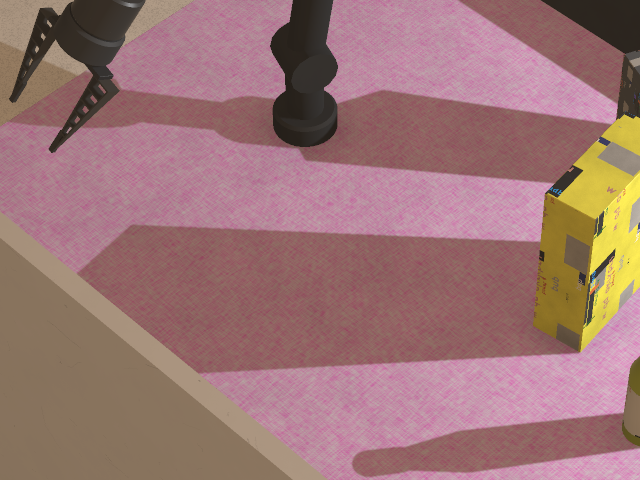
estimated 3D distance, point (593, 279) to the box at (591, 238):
0.08 meters
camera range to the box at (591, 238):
2.54 meters
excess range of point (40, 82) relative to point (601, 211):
1.72 meters
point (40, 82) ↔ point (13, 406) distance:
2.06 meters
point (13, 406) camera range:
2.24 meters
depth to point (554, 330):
2.69 meters
